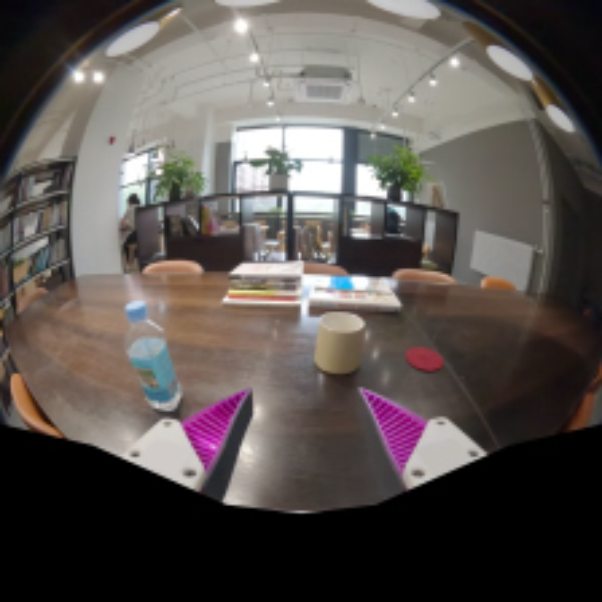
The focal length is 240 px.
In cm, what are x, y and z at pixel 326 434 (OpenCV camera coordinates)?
(3.4, 18.3, 28.4)

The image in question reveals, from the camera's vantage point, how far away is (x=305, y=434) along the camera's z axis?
0.283 m

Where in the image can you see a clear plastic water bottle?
(154, 356)

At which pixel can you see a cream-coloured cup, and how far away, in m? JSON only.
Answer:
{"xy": [339, 342], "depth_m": 0.385}

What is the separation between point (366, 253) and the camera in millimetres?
1780

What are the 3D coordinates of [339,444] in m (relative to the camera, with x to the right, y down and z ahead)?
(0.050, 0.191, 0.265)

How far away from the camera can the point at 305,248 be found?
1844 mm

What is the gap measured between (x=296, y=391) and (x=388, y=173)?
1.933 metres

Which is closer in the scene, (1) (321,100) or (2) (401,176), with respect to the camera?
(2) (401,176)

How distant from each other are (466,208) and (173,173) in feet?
14.700

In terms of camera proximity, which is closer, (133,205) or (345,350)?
(345,350)

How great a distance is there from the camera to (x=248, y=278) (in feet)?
2.387

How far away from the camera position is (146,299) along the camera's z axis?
2.355ft

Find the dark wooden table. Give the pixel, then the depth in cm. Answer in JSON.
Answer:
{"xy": [270, 364], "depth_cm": 43.6}

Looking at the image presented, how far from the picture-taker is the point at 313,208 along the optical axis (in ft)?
18.466

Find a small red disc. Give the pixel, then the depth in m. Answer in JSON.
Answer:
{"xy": [428, 358], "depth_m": 0.441}

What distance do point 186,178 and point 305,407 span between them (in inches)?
81.62

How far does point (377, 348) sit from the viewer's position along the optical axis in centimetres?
49.1

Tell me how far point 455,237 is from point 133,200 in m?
3.999

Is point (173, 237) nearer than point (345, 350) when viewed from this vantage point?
No

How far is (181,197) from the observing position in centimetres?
177.5
